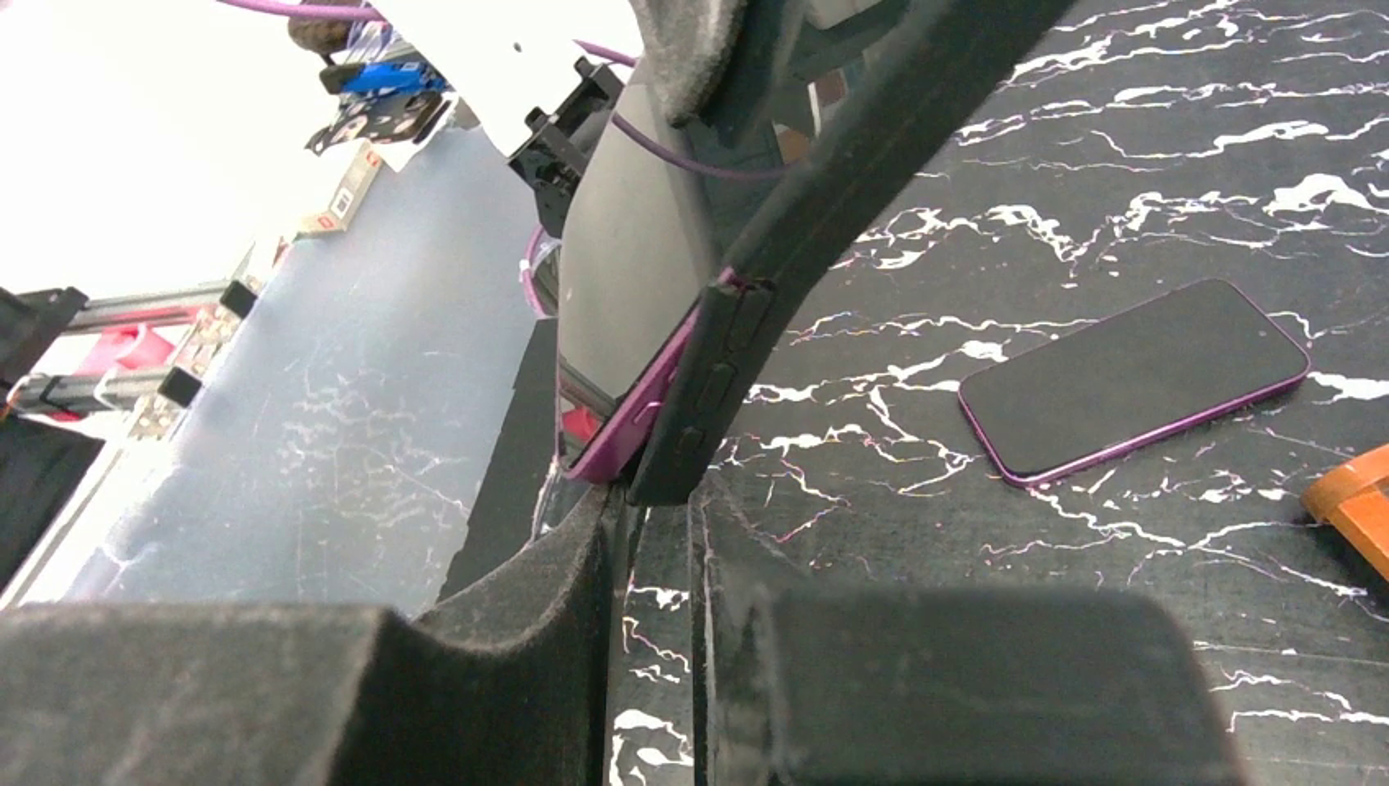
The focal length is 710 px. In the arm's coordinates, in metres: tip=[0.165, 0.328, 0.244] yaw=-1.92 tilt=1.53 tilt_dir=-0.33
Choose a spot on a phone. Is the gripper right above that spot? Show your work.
Phone: pixel (641, 410)
Spot straight below the gripper: (658, 484)
Error right in the image ≈ 0.015 m, after correcting for the viewing angle (in raw pixels, the point is left of the landing spot)
Error up in the image ≈ -0.016 m, after correcting for the viewing angle (in raw pixels, the point is above the landing spot)
Image right, in the arm's axes = (cos(yaw), sin(yaw)) = (cos(-1.92), sin(-1.92)) = (-0.342, -0.940)
Image up, in the arm's axes = (-sin(yaw), cos(yaw)) = (0.940, -0.342)
Move = error right × image right + error up × image up = 0.015 × (-0.342, -0.940) + (-0.016) × (0.940, -0.342) = (-0.020, -0.009) m
Goal = tip + move = (0.165, 0.328) + (-0.020, -0.009) = (0.145, 0.319) m
Length of the move = √((-0.020)² + (-0.009)²) = 0.022 m
Lined up (within 0.02 m)? 0.022 ≥ 0.02, so no
